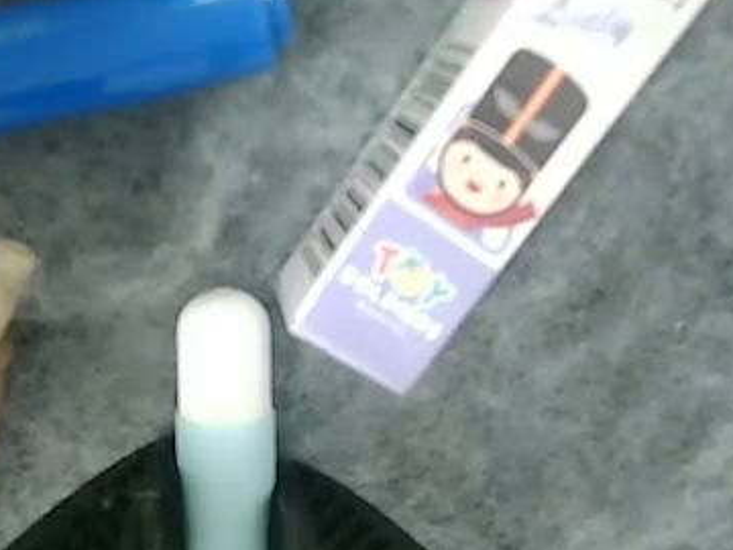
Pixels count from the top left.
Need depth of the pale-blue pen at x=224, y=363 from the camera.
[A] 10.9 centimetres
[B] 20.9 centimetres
A
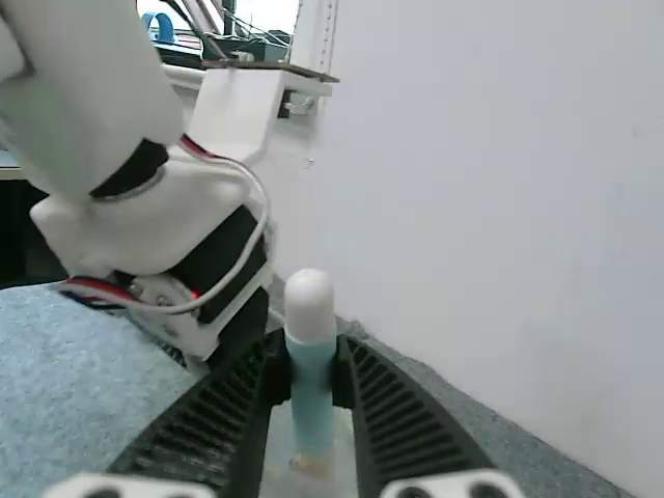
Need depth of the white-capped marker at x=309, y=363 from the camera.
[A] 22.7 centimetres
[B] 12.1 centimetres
B
